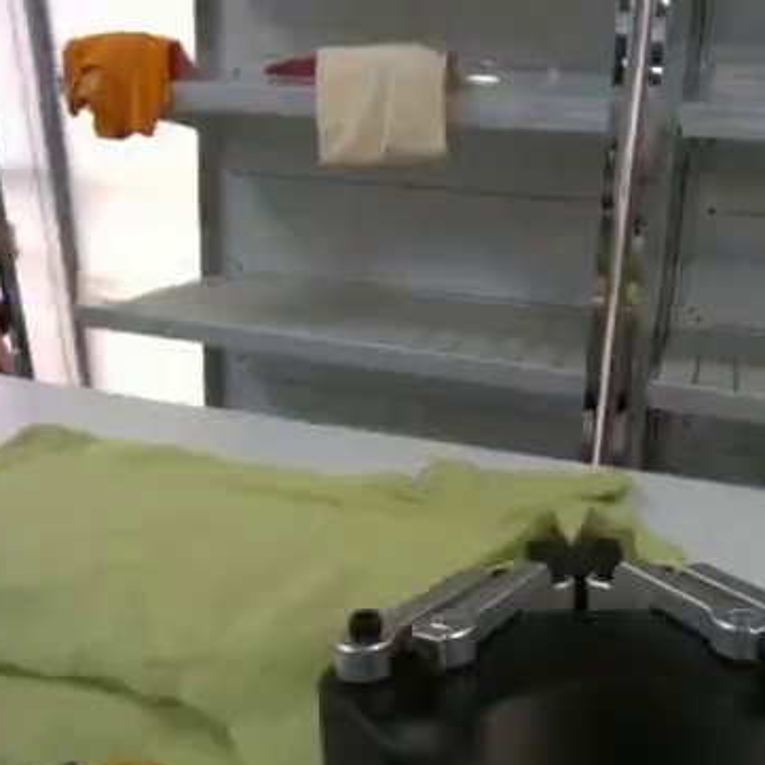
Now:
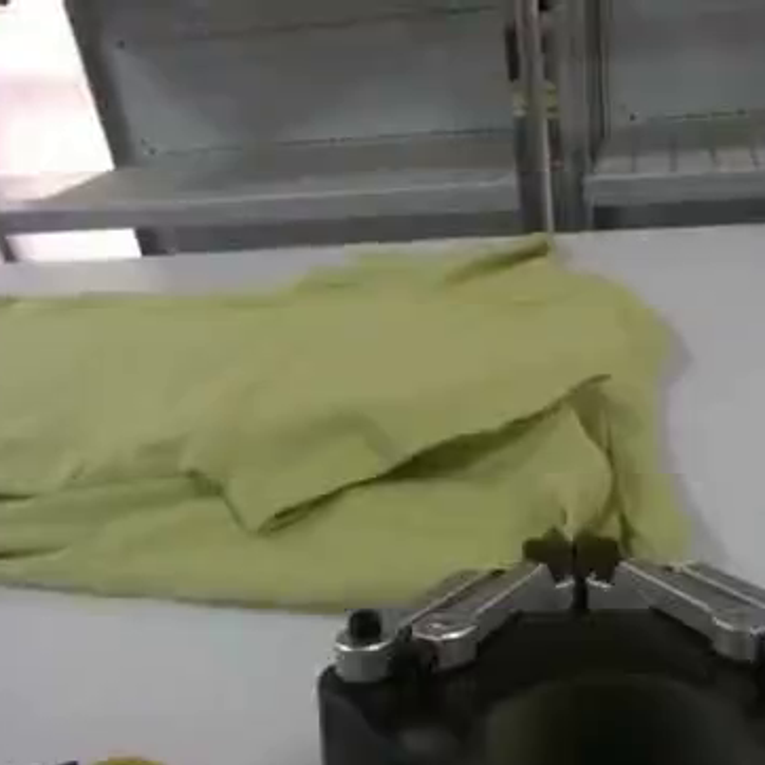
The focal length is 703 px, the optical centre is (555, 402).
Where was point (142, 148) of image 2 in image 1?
[232, 264]
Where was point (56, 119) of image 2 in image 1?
[161, 219]
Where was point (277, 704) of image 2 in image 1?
out of view
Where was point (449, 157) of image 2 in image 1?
[518, 329]
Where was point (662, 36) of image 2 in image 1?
[738, 253]
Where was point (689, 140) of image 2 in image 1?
[753, 356]
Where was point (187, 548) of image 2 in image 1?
out of view
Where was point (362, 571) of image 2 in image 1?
out of view
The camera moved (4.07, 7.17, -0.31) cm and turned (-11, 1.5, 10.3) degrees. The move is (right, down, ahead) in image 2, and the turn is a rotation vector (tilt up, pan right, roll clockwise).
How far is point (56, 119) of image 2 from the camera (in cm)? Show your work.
Same point in image 1: (161, 219)
Lens distortion: too large to triangulate
Estimated depth ≈ 162.1 cm
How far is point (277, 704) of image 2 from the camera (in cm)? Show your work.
Same point in image 1: out of view, so can't triangulate
Estimated depth ≈ 20.4 cm
